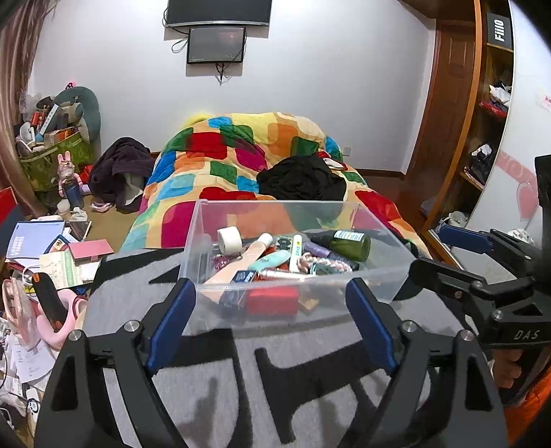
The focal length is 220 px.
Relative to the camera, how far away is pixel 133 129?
4.452ft

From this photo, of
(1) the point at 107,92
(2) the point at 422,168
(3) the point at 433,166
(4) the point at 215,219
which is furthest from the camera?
(2) the point at 422,168

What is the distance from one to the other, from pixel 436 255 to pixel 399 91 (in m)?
1.592

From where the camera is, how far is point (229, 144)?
0.798 m

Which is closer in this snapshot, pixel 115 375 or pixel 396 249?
pixel 115 375

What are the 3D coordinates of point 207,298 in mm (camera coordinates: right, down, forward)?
(-57, 63, 175)

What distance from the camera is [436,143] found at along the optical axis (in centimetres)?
169.9

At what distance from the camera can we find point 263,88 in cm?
147.3

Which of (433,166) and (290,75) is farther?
(433,166)

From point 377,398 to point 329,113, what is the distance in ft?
6.490

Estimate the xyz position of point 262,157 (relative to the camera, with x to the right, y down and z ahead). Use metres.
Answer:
(-0.052, -0.267, 0.868)

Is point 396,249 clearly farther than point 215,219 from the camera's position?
No

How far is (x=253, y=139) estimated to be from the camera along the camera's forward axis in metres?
0.861

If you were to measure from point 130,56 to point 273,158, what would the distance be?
1402 millimetres

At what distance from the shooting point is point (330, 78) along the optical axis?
1516 mm

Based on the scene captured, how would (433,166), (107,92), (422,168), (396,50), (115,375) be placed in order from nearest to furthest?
(115,375)
(107,92)
(396,50)
(433,166)
(422,168)

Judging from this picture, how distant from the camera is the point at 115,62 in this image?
3.184 ft

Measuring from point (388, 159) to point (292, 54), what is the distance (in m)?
1.540

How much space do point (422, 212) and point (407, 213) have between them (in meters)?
0.181

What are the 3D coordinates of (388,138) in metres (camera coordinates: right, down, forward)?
(1.206, -0.906, 2.015)

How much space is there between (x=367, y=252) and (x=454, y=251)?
54.24 inches

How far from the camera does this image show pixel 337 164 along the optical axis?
0.886 m

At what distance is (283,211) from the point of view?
12.82 inches
